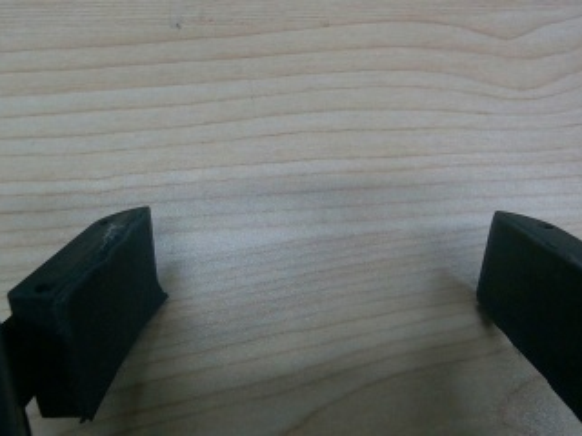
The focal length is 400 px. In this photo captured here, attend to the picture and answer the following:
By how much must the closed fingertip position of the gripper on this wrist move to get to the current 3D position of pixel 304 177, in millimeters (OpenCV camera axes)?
(-3, -20, 2)

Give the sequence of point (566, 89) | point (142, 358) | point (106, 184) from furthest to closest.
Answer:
point (566, 89) > point (106, 184) > point (142, 358)

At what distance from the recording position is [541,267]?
7.2 centimetres

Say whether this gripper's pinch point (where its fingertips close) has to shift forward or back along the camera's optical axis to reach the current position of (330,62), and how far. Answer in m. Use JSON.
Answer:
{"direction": "forward", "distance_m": 0.023}

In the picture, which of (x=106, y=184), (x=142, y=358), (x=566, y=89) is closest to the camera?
(x=142, y=358)

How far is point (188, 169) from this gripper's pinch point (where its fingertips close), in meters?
0.043

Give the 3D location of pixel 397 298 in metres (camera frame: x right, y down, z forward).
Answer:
(0.027, 0.020, 0.100)

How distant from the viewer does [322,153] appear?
0.120m

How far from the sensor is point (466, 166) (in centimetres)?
11.9

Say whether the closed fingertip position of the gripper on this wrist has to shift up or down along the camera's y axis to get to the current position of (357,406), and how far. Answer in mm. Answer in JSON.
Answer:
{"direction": "down", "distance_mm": 35}

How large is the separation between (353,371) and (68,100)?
12.0 cm

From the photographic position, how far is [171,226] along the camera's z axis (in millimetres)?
108

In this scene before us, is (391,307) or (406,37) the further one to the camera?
(406,37)

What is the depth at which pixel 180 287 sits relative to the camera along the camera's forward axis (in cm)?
10.0

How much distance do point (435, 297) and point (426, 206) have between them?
0.026 metres

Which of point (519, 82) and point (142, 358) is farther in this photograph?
point (519, 82)

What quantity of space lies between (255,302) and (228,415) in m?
0.026

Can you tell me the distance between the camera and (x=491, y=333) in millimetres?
97

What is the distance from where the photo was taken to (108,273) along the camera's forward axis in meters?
0.072

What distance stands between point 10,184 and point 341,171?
9.7cm

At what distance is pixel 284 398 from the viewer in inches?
3.51

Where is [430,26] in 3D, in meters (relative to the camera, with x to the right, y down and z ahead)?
(0.051, -0.071, 0.147)

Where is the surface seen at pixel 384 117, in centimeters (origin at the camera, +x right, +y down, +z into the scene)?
(3.0, -3.2, 12.7)

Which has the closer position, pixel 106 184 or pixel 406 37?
pixel 106 184

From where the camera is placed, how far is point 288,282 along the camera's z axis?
0.102m

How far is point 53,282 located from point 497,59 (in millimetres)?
151

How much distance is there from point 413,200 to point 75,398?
9.3 cm
